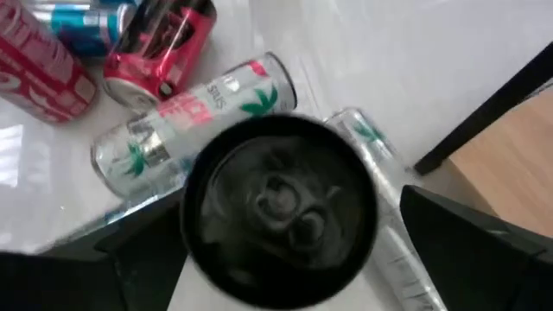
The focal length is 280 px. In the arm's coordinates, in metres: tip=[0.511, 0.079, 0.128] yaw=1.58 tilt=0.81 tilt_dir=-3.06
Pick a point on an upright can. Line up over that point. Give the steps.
Upright can: pixel (278, 203)
Where the gripper would land: (301, 203)
Offset right in the image ~ -0.008 m
Offset up in the image ~ -0.006 m
Image right, in the arm's axes = (cos(yaw), sin(yaw)) = (cos(1.58), sin(1.58)) = (-0.009, 1.000)
Image up, in the arm's axes = (-sin(yaw), cos(yaw)) = (-1.000, -0.009)
Move = offset right * image right + offset up * image up = -0.008 * (-0.009, 1.000) + (-0.006) * (-1.000, -0.009) = (0.006, -0.008) m
Goal = tip + move = (0.511, 0.079) + (0.006, -0.008) = (0.517, 0.071) m
Distance to move = sqrt(0.006**2 + (-0.008)**2) = 0.010 m
Lined up to begin with (within 0.02 m)? 0.010 < 0.02, so yes
